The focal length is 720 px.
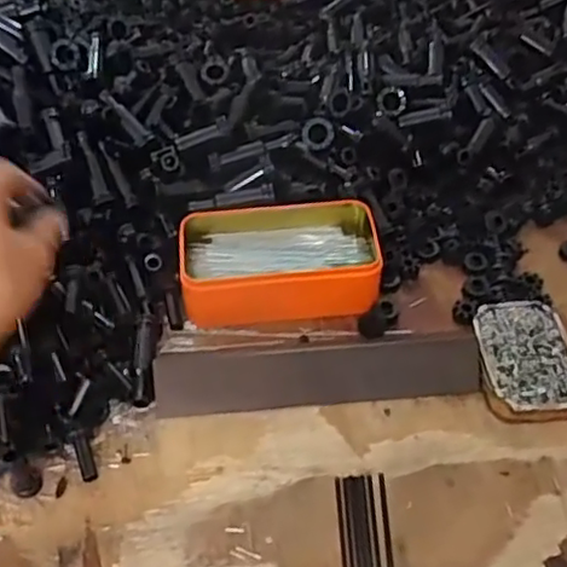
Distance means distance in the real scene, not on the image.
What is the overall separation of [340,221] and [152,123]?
0.173 metres

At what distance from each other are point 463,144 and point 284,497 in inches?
13.29

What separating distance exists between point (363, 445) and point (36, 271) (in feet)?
0.758

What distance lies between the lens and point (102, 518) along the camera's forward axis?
1.395ft

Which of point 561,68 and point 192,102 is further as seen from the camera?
point 561,68

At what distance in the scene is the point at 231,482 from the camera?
44.4 cm

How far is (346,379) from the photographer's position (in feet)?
1.516

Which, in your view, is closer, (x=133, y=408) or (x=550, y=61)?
(x=133, y=408)

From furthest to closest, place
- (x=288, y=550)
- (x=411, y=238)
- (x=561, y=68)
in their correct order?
(x=561, y=68) > (x=411, y=238) > (x=288, y=550)

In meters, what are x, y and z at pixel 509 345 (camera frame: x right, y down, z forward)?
(0.153, 0.042, 0.487)

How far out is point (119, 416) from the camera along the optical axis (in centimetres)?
47.1

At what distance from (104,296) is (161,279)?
0.147ft

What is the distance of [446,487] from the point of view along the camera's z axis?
17.47 inches

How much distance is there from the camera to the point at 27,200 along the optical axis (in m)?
0.423

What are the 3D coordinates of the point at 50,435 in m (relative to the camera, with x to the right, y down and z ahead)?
(-0.150, 0.098, 0.453)

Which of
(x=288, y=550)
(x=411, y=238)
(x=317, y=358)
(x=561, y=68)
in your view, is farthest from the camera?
(x=561, y=68)

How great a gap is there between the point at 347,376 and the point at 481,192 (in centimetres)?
21.4

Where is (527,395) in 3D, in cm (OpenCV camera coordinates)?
(15.9, 7.3, 46.8)

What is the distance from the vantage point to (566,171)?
0.614 meters

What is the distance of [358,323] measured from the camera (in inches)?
20.43

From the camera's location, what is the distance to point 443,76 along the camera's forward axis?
2.077 ft

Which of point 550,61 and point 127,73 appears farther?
point 550,61

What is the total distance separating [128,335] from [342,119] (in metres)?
0.245
